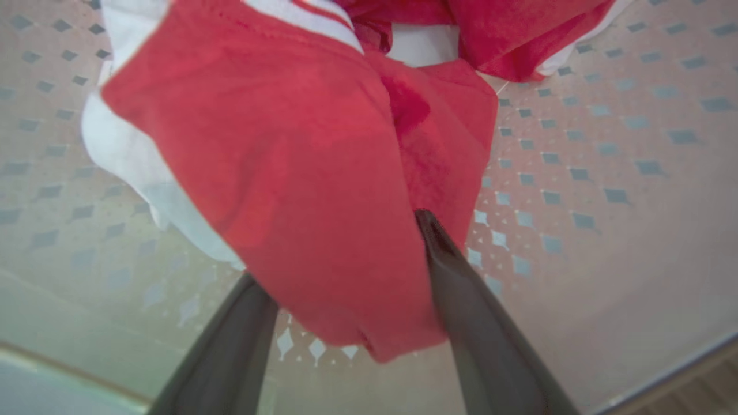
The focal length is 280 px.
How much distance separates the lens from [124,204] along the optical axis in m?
0.12

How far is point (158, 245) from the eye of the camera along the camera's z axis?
0.376 ft

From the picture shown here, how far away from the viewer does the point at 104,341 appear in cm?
8.3

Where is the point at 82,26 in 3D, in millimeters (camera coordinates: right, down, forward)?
(-143, -86, 129)

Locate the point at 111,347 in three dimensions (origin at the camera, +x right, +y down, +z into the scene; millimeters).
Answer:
(-81, 47, 83)

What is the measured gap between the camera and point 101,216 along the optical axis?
0.11 m

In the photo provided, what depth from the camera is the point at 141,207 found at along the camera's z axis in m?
0.12

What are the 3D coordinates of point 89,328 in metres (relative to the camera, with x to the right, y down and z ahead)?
(-0.088, 0.041, 0.082)

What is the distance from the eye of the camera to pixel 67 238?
94mm

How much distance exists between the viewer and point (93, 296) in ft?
0.29

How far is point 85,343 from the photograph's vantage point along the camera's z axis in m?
0.08

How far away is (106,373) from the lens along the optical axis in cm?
7.8
